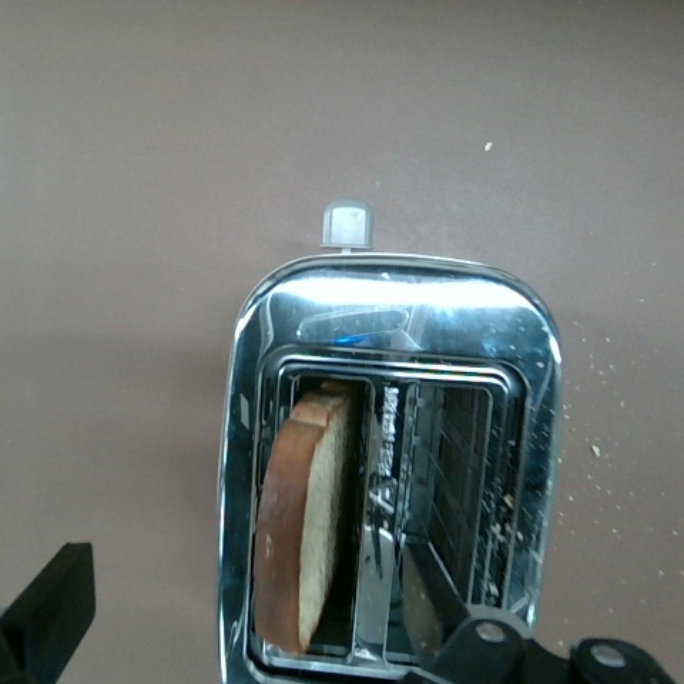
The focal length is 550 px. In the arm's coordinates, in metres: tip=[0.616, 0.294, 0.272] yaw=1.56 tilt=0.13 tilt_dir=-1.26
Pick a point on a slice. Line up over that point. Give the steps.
Slice: pixel (297, 537)
Going straight down, the gripper lands at: (272, 494)
Offset right in the picture ≈ 0.009 m
Offset up in the picture ≈ -0.016 m
Picture right, in the arm's axes = (cos(yaw), sin(yaw)) = (cos(1.56), sin(1.56)) = (0.011, 1.000)
Picture up, in the arm's axes = (-sin(yaw), cos(yaw)) = (-1.000, 0.011)
Move = offset right · picture right + offset up · picture up = 0.009 · (0.011, 1.000) + (-0.016) · (-1.000, 0.011) = (0.016, 0.009) m
Goal = tip + move = (0.616, 0.294) + (0.016, 0.009) = (0.632, 0.303) m
Distance to move = √(0.016² + 0.009²) = 0.018 m
Lined up to begin with (within 0.02 m)? 0.018 < 0.02, so yes
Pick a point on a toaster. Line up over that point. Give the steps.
Toaster: pixel (445, 342)
Going straight down, the gripper lands at: (272, 494)
Offset right in the picture ≈ 0.070 m
Offset up in the picture ≈ 0.053 m
Picture right, in the arm's axes = (cos(yaw), sin(yaw)) = (cos(1.56), sin(1.56)) = (0.011, 1.000)
Picture up, in the arm's axes = (-sin(yaw), cos(yaw)) = (-1.000, 0.011)
Move = offset right · picture right + offset up · picture up = 0.070 · (0.011, 1.000) + 0.053 · (-1.000, 0.011) = (-0.052, 0.071) m
Goal = tip + move = (0.616, 0.294) + (-0.052, 0.071) = (0.564, 0.365) m
Distance to move = √((-0.052)² + 0.071²) = 0.088 m
Lined up to begin with (within 0.02 m)? 0.088 ≥ 0.02, so no
